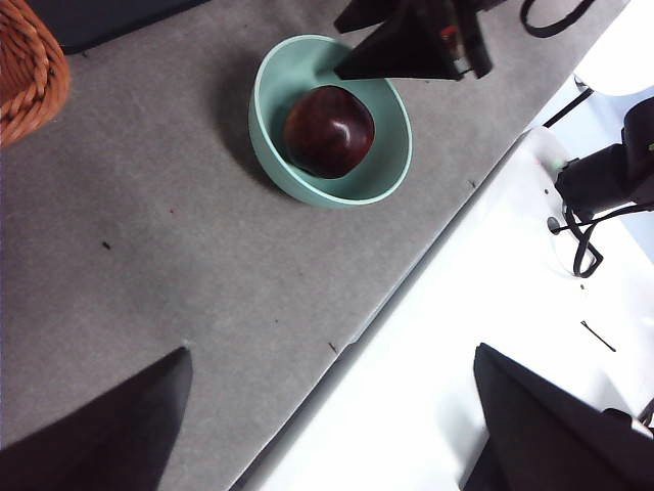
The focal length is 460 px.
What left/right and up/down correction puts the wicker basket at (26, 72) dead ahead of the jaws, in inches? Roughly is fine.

6 to the left and 3 up

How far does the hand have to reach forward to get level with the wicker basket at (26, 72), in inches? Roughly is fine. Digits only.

5

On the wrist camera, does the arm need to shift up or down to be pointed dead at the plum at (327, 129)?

up

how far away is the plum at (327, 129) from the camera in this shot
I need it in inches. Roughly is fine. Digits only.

12

